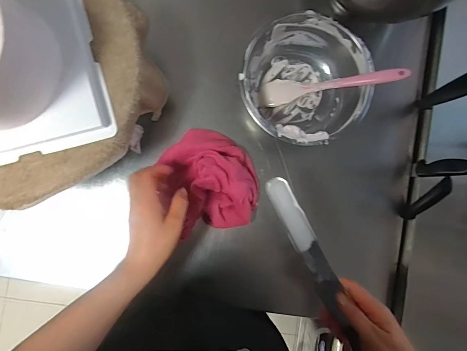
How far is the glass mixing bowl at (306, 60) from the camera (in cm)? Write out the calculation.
Edge pixels: (239, 86), (374, 86)
Actual span: about 19.8 cm
Apparent span = 374 - 239 = 135 px
Focal length: about 310 px
Distance from the camera = focal length * actual span / apparent span = 310 * 19.8 / 135 = 45.5 cm
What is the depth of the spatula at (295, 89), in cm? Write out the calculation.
Edge pixels: (259, 102), (409, 69)
Actual span: about 21.8 cm
Apparent span = sqrt((409 - 259)^2 + (102 - 69)^2) = 154 px
Distance from the camera = focal length * actual span / apparent span = 310 * 21.8 / 154 = 43.9 cm
